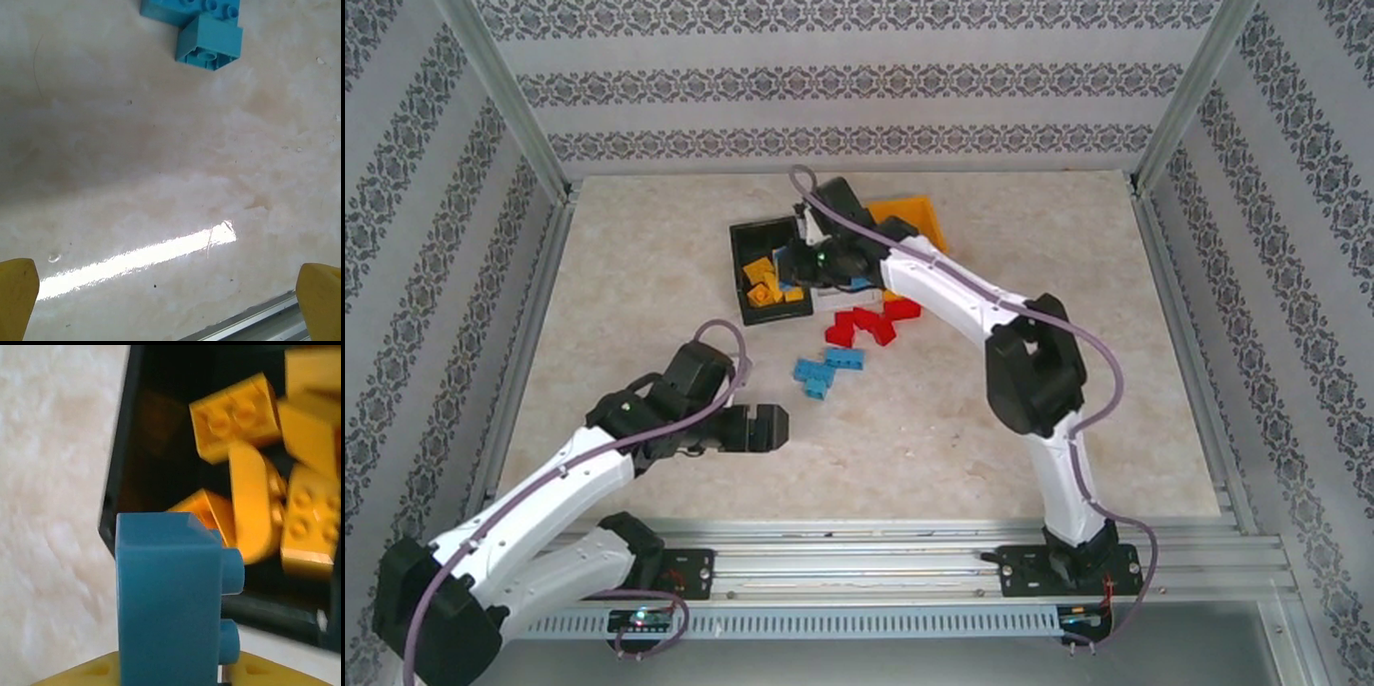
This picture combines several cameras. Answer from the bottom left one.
Looking at this photo, is the blue lego brick seen at (169, 602) or the black container seen at (125, 441) farther from where the picture was taken?
the black container
farther from camera: the spot at pixel (197, 602) or the spot at pixel (68, 662)?
the spot at pixel (68, 662)
please estimate depth for the spot at pixel (128, 610)
68 millimeters
The spot at pixel (339, 411) is how far from the camera?
180 millimeters
Tell me how far into the scene the spot at pixel (280, 565) sits, measured from the camera.
213 millimeters
Please verify whether the lens is less than 700 millimeters from the spot at pixel (24, 581). (Y/N)
Y
